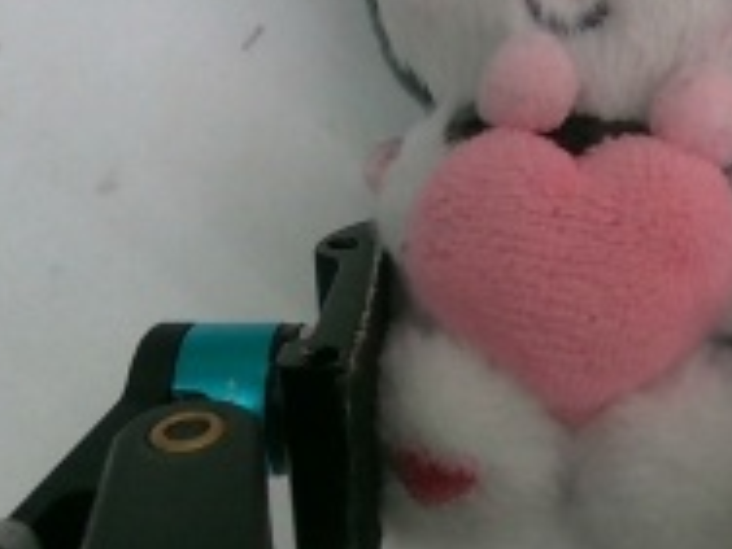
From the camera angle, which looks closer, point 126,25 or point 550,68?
point 550,68

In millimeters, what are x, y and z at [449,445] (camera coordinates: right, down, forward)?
(8, 16, 82)

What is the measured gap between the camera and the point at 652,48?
0.078 m

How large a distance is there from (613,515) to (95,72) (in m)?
0.110

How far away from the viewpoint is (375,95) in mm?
135

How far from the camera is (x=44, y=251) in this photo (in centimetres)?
14.3

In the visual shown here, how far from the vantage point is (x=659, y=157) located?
76 mm

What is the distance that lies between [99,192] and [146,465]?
0.084 metres

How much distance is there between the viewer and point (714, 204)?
3.00 inches

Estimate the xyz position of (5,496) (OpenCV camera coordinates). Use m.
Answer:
(-0.055, 0.034, 0.140)

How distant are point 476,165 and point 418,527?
0.124ft

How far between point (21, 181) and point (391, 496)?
0.090m

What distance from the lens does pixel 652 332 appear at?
0.077m

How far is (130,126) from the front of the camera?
142mm

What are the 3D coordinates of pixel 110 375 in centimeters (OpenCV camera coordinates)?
(-3.9, 1.6, 13.8)

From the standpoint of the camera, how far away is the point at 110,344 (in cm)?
13.9

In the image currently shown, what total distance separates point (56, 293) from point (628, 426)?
98mm

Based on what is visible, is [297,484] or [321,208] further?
[321,208]

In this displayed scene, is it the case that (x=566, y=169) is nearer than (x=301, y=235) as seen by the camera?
Yes

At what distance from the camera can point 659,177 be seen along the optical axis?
75 millimetres

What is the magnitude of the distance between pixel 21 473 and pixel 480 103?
0.321 ft
